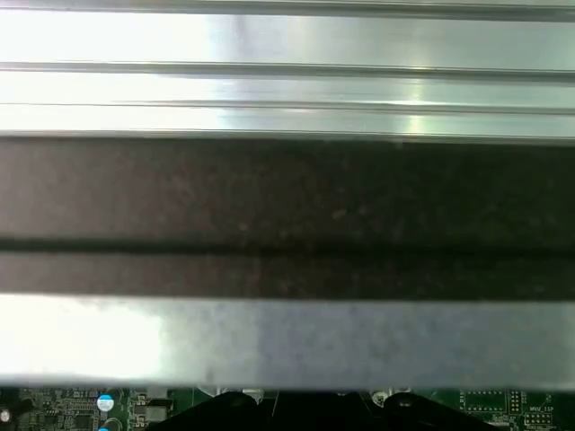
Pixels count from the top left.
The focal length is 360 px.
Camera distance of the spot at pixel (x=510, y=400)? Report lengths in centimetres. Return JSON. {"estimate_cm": 17.1}
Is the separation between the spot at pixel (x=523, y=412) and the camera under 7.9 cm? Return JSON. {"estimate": false}
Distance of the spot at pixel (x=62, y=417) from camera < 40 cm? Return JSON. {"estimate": true}
